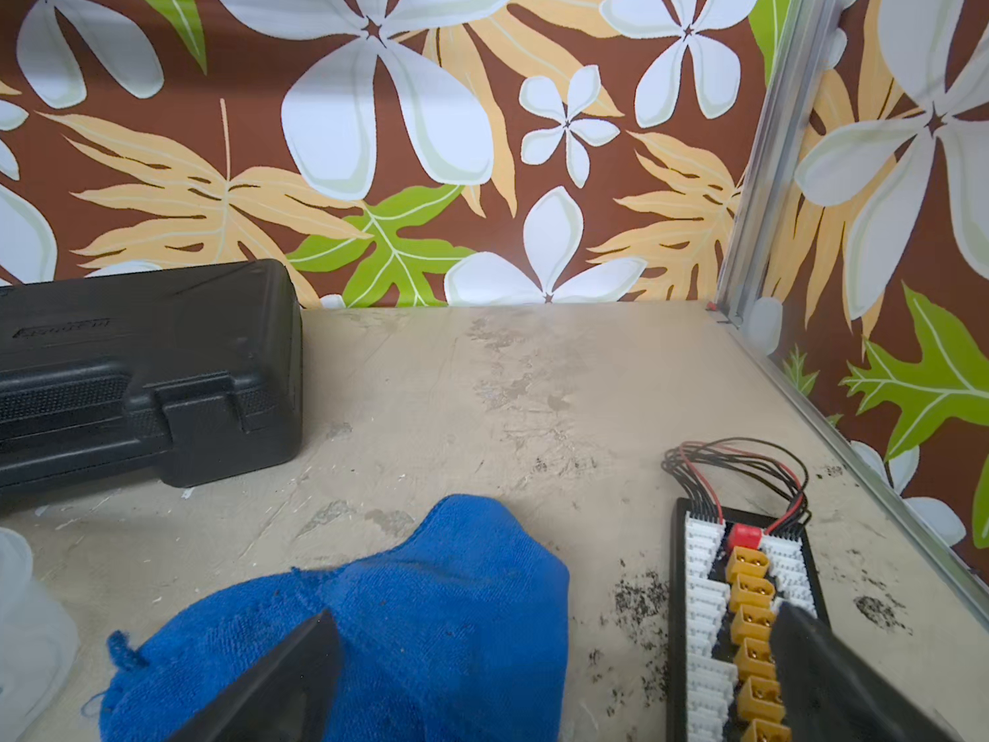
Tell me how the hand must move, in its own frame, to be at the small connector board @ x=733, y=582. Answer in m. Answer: Right: 0.085 m; down: 0.086 m; forward: 0.089 m
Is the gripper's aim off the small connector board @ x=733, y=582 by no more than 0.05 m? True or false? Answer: False
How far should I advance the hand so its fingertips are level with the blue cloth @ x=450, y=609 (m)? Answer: 0.057 m
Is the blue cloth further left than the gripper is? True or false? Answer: True
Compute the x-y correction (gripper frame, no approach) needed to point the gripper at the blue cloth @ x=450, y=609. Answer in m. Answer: Left: 0.041 m; down: 0.064 m
